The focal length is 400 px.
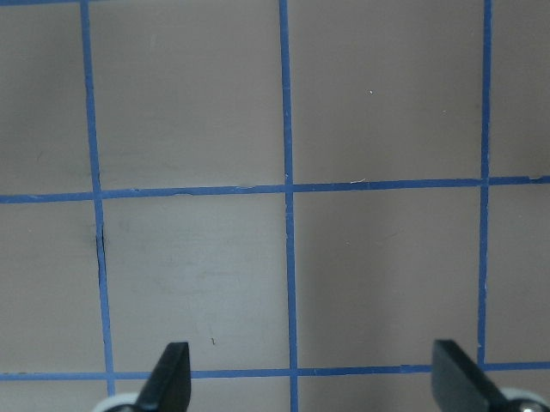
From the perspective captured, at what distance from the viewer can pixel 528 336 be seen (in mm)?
503

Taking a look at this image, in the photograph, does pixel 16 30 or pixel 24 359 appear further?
pixel 24 359

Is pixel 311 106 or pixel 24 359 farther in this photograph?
pixel 24 359

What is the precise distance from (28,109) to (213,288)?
319mm

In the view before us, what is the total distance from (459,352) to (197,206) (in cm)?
40.1

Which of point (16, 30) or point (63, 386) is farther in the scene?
point (63, 386)

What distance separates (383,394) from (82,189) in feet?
1.523

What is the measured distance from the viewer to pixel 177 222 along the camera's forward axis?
19.64 inches

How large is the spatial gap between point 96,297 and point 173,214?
0.484ft

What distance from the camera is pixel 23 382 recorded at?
20.50 inches

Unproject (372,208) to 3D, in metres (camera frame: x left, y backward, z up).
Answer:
(-0.116, -0.493, -0.004)

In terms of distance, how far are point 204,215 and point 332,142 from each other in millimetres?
182

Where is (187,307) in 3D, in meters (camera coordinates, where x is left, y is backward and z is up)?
(0.116, -0.508, -0.131)

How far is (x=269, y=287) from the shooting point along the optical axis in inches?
19.85

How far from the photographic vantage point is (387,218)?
1.620 feet

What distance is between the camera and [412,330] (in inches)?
19.90

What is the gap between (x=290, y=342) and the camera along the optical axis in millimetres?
510

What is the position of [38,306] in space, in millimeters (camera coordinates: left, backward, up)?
(310, -511, -131)

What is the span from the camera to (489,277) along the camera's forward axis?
1.634 feet

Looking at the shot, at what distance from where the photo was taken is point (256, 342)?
511mm

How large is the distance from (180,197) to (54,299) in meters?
0.211
